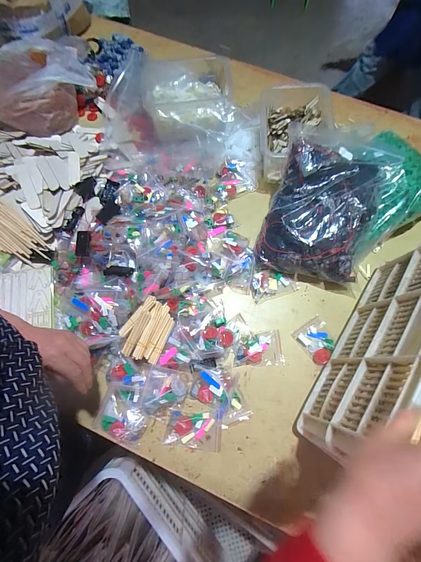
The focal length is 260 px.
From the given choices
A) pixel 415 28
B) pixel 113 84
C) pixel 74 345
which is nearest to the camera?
pixel 74 345

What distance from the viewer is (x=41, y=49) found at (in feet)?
2.57

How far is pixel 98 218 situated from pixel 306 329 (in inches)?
21.92

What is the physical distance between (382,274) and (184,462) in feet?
1.96

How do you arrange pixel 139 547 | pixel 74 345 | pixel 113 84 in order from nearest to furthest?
pixel 74 345, pixel 139 547, pixel 113 84

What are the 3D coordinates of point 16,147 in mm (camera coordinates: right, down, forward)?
(-540, -372, 720)

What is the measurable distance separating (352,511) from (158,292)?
467mm

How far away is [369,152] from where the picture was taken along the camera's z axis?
2.092 feet

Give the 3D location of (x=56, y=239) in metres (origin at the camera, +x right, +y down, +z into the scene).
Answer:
(-0.384, -0.104, 0.645)

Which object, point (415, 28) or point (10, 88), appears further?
point (415, 28)

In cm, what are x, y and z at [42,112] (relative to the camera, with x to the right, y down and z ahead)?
(-47.0, -47.2, 72.6)

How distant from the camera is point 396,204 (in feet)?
2.04

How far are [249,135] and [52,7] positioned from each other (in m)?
0.76

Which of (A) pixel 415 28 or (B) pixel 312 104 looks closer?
(B) pixel 312 104

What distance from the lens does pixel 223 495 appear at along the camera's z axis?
49.8cm

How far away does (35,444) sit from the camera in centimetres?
23.1

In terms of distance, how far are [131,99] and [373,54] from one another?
4.222ft

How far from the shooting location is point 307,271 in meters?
0.62

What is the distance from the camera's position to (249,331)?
1.976 ft

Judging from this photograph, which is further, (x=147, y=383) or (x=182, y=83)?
(x=182, y=83)

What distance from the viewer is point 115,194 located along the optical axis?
64.9cm

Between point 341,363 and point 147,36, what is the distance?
124.5 cm

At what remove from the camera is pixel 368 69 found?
4.312ft
